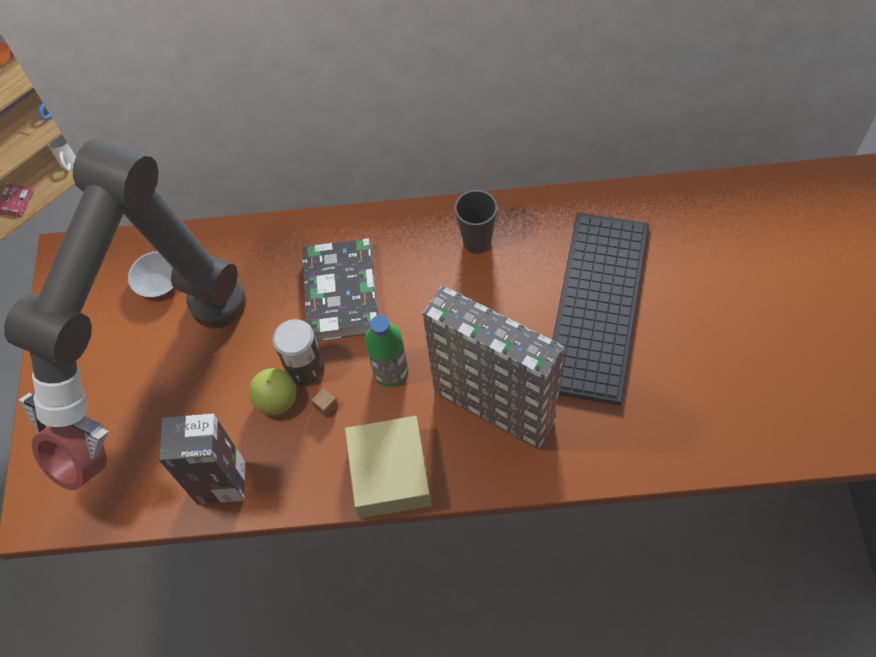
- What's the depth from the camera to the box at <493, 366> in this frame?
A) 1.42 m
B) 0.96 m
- A
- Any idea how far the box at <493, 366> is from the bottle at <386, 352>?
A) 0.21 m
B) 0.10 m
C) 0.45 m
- A
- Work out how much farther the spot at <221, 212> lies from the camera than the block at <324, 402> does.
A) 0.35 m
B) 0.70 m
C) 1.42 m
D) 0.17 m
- B
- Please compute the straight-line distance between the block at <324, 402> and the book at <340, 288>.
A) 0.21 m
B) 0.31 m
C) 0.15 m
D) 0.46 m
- A
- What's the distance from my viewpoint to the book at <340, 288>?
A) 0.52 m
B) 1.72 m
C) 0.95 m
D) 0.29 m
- B
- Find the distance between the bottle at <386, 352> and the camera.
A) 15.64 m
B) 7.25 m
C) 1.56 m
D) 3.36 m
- C
